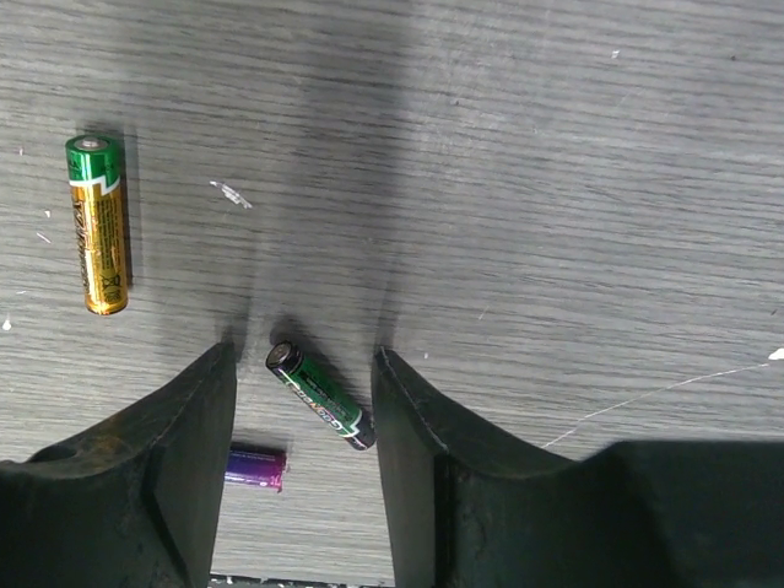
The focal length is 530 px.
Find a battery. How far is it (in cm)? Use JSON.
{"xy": [91, 150], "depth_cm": 10.8}
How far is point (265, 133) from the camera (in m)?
0.114
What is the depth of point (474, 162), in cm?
11.7
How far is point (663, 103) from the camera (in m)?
0.110
